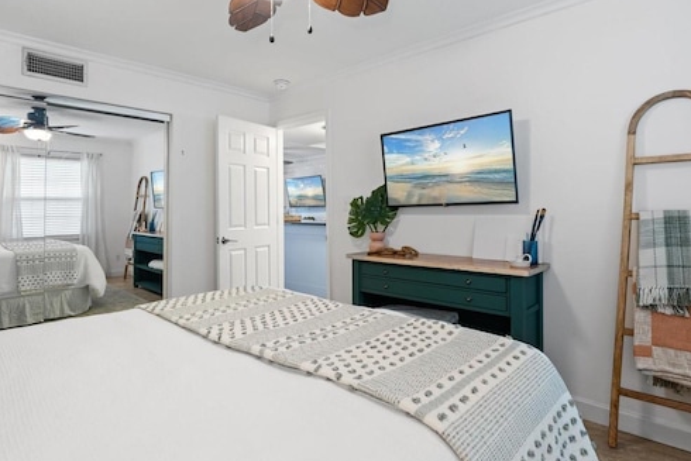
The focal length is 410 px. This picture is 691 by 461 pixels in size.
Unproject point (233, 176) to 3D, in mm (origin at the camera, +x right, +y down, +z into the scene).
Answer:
(-1046, -504, 3787)

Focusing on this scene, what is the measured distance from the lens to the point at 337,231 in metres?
3.73

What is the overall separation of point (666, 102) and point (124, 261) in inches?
172

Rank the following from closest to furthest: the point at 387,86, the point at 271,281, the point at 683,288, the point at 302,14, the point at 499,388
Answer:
the point at 499,388, the point at 683,288, the point at 302,14, the point at 387,86, the point at 271,281

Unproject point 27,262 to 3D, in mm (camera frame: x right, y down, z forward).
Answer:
(-2729, 271, 3501)

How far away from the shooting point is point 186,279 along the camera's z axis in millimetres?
3711

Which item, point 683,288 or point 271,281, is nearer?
point 683,288

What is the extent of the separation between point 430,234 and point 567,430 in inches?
77.1

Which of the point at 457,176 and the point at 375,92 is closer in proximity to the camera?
the point at 457,176

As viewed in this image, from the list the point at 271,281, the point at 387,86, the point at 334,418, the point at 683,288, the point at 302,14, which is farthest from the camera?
the point at 271,281

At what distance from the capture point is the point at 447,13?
254 centimetres

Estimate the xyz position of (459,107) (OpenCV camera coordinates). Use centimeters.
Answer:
(81, -88, 292)

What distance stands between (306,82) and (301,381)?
3312 millimetres

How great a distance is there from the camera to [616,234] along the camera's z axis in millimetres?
2348

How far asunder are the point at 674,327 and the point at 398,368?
5.50ft

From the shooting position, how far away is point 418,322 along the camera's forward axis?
1.65 m

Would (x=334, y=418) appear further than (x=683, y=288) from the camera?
No

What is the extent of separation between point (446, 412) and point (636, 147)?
6.73 ft

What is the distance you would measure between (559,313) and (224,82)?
3358 mm

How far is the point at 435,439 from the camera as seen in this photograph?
89 centimetres

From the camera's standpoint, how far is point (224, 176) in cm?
370

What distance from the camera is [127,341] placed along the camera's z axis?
1431 mm

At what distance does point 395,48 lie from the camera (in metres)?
3.08
